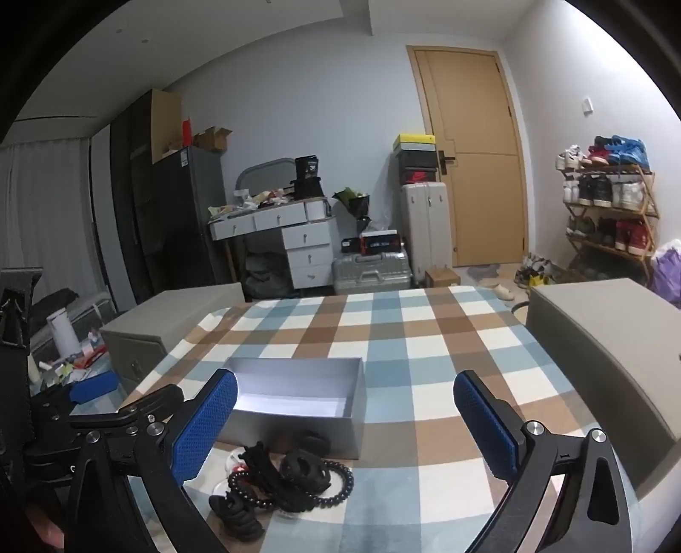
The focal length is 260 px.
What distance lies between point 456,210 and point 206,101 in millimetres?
2688

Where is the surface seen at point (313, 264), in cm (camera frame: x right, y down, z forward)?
(-24.7, -22.2, 186.7)

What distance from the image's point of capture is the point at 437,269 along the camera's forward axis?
1677mm

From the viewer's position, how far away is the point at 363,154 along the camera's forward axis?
6.383ft

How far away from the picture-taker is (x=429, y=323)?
0.47m

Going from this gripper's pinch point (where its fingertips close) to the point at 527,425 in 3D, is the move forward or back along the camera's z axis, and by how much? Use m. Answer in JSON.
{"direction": "back", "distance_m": 0.066}

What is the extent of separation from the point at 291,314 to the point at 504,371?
0.46 metres

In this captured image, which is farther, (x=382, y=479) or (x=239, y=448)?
(x=239, y=448)

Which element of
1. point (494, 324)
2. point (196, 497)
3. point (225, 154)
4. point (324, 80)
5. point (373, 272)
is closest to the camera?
point (196, 497)

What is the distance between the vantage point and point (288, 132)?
1.93 meters

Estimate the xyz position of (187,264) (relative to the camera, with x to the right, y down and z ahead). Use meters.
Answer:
(-1.377, -0.270, 1.949)

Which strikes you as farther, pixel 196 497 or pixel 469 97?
pixel 469 97

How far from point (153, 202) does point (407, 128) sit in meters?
2.35

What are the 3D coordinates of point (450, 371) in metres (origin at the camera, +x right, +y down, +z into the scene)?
(0.142, 0.104, 0.334)

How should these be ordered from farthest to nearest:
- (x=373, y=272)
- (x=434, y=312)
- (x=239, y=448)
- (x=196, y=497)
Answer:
(x=373, y=272) > (x=434, y=312) > (x=239, y=448) > (x=196, y=497)

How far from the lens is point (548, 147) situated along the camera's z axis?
139.8 cm

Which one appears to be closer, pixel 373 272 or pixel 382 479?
pixel 382 479

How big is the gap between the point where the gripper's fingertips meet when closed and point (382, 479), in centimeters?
15.4

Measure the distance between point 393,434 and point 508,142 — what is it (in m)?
2.52

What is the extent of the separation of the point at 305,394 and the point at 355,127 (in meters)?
2.17

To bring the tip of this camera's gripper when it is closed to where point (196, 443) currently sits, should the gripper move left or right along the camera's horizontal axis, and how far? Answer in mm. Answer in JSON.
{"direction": "left", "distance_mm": 52}

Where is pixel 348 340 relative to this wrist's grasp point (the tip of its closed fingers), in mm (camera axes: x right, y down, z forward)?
(0, 43, 330)

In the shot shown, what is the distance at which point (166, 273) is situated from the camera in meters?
2.05

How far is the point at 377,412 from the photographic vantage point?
0.29 meters

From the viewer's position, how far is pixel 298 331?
0.52 m

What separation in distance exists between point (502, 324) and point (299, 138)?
2.19m

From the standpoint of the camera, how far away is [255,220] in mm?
1765
